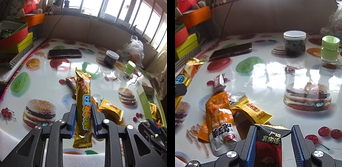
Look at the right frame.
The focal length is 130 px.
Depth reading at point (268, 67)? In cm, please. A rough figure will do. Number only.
35

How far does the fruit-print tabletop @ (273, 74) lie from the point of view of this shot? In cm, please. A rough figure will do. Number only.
31

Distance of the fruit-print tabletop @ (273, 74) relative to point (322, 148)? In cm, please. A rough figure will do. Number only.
21

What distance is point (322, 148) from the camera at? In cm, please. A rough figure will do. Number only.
15

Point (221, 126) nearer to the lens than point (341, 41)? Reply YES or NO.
YES

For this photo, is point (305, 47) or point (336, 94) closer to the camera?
point (336, 94)

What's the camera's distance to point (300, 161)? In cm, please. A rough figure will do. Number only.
7

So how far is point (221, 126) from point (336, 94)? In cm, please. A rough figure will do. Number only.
22

